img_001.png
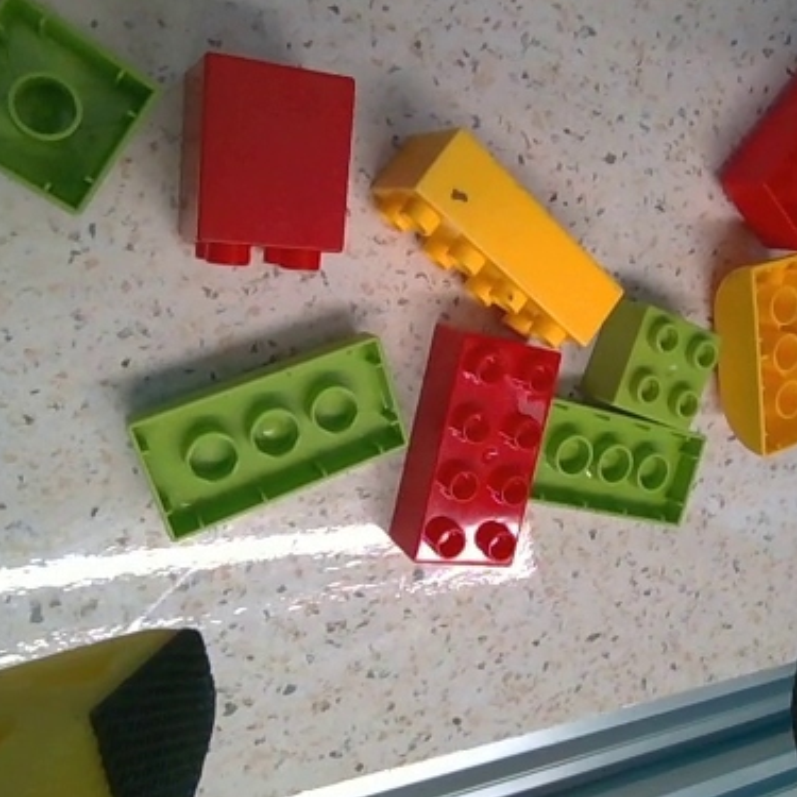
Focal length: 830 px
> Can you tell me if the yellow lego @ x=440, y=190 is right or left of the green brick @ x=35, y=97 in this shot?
right
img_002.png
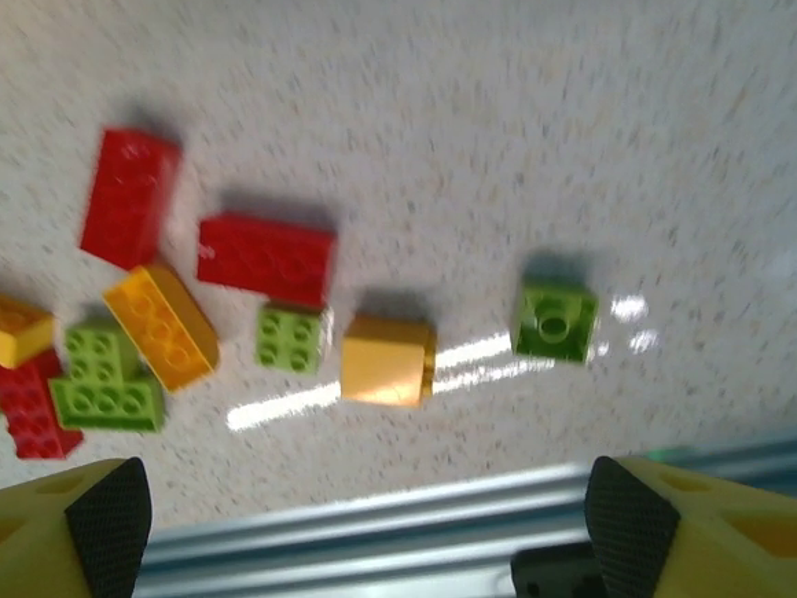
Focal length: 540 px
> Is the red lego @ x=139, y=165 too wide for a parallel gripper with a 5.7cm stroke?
nope
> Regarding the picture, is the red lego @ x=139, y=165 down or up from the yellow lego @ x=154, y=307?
up
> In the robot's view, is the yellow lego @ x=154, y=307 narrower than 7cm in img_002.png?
yep
